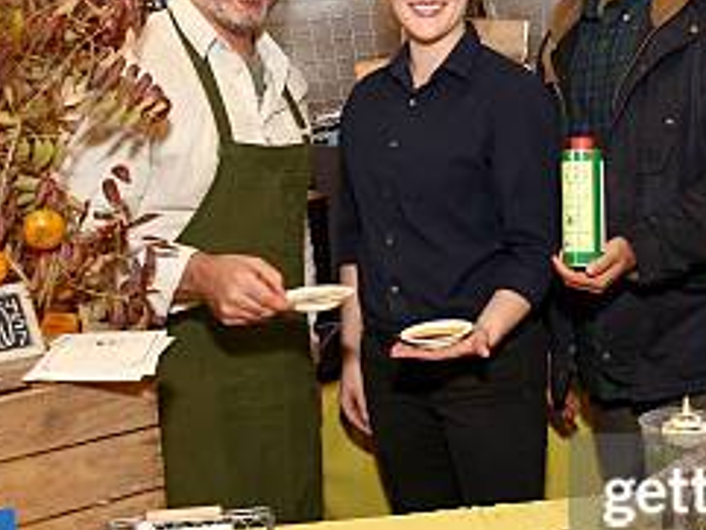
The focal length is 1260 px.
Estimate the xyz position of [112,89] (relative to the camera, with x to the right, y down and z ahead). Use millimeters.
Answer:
(-376, -275, 2009)

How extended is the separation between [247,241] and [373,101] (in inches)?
14.9

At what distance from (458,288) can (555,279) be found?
0.22m

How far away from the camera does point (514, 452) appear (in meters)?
2.42

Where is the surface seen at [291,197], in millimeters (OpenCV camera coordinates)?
(-125, -138, 2611)

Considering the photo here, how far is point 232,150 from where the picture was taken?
250cm

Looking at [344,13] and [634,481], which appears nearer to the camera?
[634,481]

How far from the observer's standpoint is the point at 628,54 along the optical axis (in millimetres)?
2530

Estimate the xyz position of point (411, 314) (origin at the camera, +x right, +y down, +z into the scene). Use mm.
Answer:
(116, 98, 2454)

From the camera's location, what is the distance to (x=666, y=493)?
1.61m

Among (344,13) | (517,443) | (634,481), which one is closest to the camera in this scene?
(634,481)

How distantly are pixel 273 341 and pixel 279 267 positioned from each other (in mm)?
154

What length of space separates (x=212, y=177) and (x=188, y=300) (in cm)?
25

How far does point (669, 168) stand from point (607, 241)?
8.6 inches

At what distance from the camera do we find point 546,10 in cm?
370

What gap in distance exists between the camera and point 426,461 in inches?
99.0

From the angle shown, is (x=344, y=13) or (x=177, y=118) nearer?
(x=177, y=118)

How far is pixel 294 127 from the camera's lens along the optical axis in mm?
2668

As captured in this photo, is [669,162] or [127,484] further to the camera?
[669,162]

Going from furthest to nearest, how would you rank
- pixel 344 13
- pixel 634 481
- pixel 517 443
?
pixel 344 13 → pixel 517 443 → pixel 634 481

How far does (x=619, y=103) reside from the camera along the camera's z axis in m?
2.50

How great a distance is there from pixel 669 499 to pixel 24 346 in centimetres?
92

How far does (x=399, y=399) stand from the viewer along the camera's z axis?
2.50m
